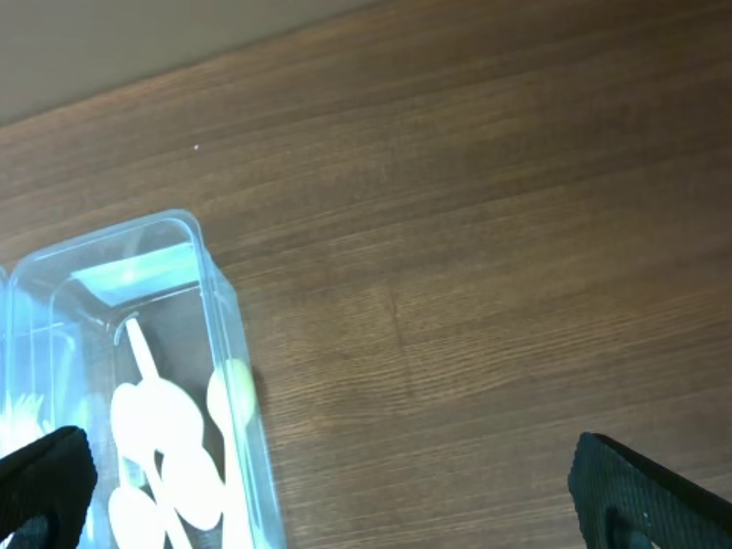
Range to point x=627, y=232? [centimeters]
38.9 centimeters
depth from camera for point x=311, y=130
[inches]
17.7 inches
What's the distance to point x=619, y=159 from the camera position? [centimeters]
41.3 centimeters
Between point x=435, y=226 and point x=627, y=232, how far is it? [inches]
5.7 inches
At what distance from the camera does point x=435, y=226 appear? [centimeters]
40.4 centimeters
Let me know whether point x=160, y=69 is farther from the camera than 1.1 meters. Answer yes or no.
no
